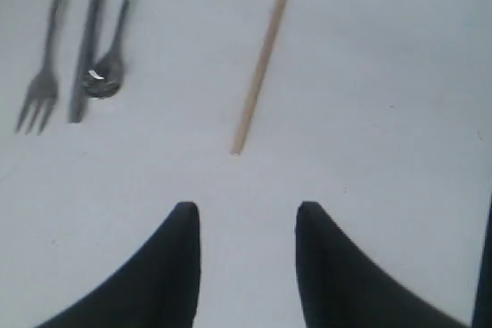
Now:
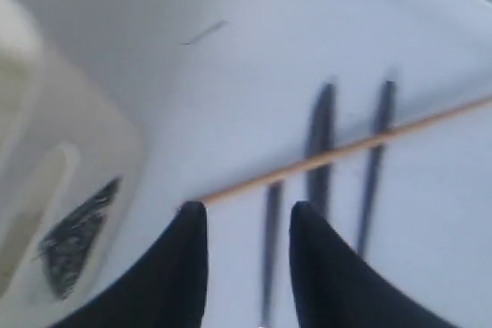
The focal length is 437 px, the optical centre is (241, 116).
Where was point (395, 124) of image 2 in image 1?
out of view
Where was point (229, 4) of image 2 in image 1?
out of view
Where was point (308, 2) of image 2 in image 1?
out of view
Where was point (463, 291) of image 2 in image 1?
[194, 31]
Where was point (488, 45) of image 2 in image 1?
out of view
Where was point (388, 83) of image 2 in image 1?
out of view
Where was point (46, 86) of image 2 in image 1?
out of view
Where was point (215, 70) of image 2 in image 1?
out of view
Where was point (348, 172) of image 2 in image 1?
out of view
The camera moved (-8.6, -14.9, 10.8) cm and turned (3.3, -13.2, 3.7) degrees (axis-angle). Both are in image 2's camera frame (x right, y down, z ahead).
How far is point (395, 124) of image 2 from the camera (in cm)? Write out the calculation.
In image 1: out of view, so can't triangulate
Estimated depth ≈ 29.2 cm
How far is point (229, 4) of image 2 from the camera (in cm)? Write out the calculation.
In image 1: out of view, so can't triangulate
Estimated depth ≈ 35.4 cm
